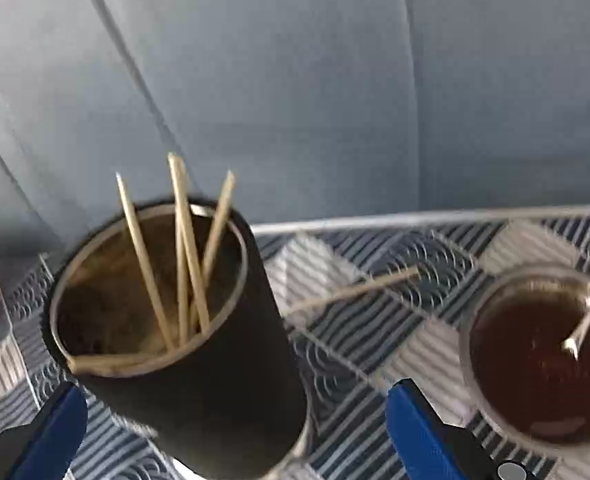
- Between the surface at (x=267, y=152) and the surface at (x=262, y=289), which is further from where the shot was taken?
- The surface at (x=267, y=152).
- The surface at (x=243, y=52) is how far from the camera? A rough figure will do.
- 28cm.
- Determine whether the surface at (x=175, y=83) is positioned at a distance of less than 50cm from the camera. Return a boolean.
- True
